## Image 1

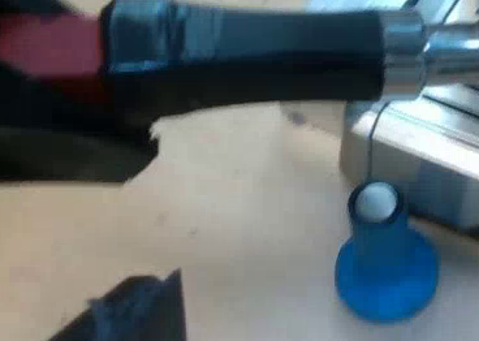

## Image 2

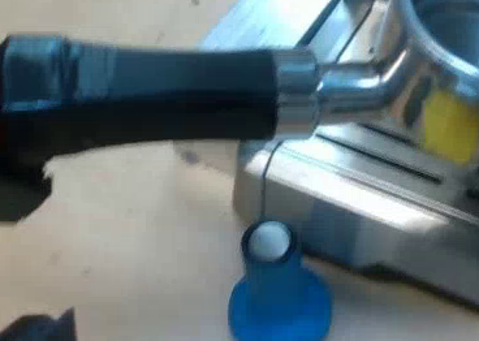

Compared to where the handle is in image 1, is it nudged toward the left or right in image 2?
left
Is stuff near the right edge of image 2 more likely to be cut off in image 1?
yes
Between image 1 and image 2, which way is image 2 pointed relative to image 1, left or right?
right
